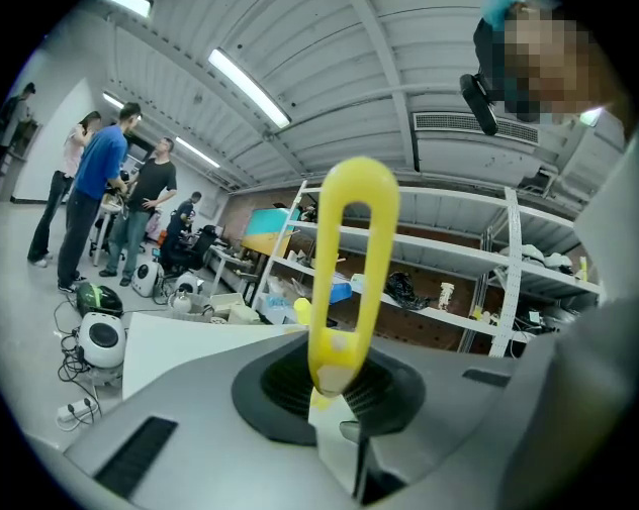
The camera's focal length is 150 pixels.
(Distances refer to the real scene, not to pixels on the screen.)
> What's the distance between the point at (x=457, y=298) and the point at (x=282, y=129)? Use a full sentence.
The real-world distance between the point at (x=457, y=298) and the point at (x=282, y=129) is approximately 3.22 meters.
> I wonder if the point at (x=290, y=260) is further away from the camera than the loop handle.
Nope.
